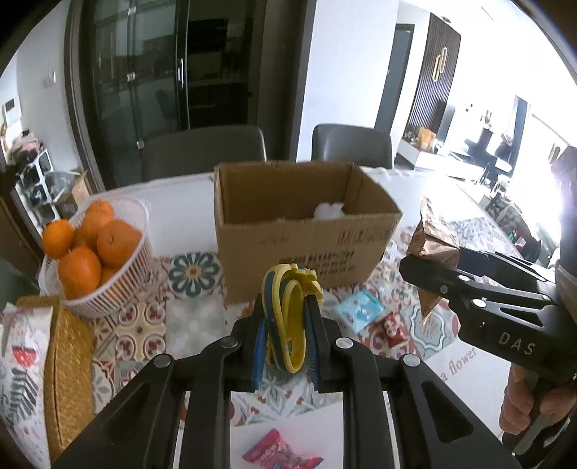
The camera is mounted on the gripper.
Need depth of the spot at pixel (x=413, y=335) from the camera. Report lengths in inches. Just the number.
11.9
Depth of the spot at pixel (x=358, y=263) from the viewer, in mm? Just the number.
313
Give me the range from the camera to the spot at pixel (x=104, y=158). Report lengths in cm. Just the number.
112.1
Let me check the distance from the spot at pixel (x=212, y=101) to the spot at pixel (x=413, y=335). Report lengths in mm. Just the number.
3267
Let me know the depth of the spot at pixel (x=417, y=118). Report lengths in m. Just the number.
2.173
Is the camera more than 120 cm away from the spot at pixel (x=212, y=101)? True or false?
true
